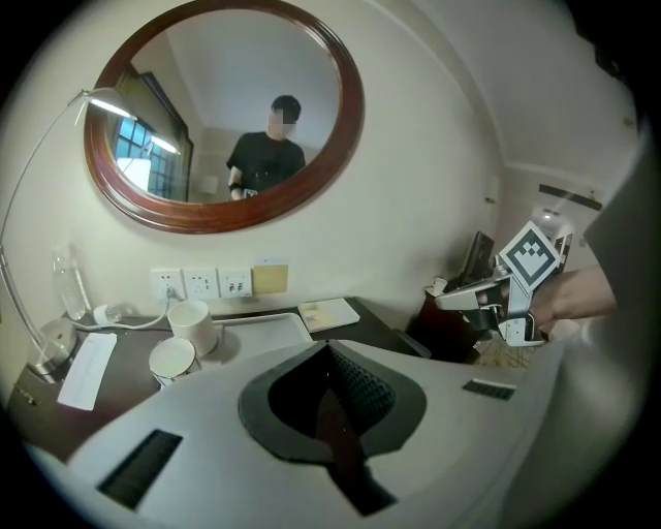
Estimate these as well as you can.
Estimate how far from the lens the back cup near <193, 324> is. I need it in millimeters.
Relative to the camera, the back cup near <193, 324> sits at a depth of 213 millimeters.
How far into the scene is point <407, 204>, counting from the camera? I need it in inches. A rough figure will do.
The camera sees point <407, 204> at a depth of 24 inches.
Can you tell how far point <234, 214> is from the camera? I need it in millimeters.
Point <234, 214> appears at a camera distance of 327 millimeters.
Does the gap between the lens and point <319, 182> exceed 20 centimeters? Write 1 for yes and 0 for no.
1
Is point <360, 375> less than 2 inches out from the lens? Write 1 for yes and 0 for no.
0
